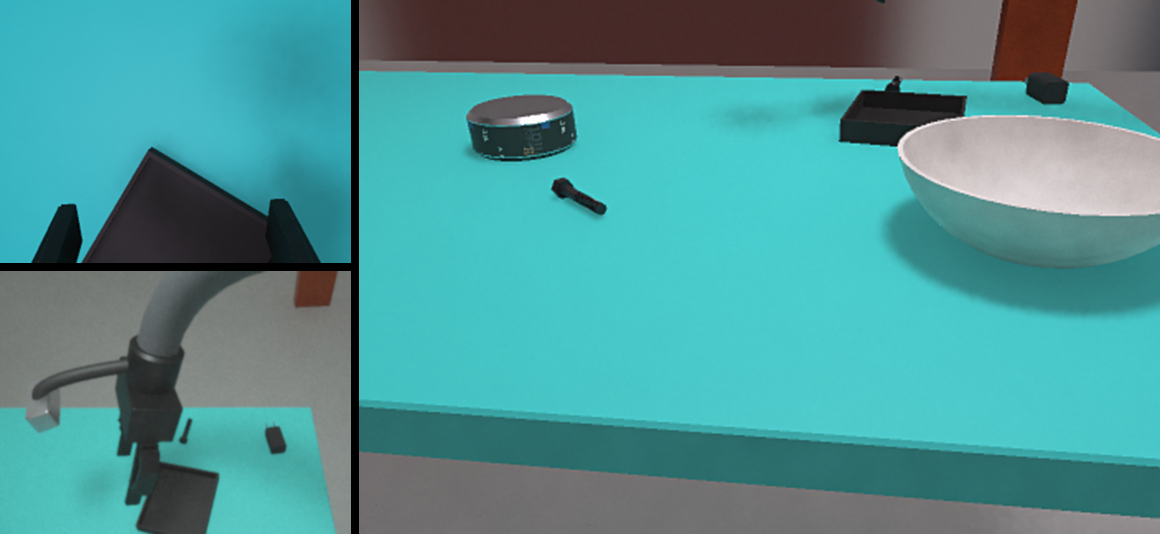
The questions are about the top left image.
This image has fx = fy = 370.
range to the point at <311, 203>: 25.2 centimeters
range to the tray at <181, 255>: 25.7 centimeters
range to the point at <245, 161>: 25.2 centimeters
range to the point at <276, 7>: 24.3 centimeters
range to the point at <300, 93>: 24.6 centimeters
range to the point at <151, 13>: 24.8 centimeters
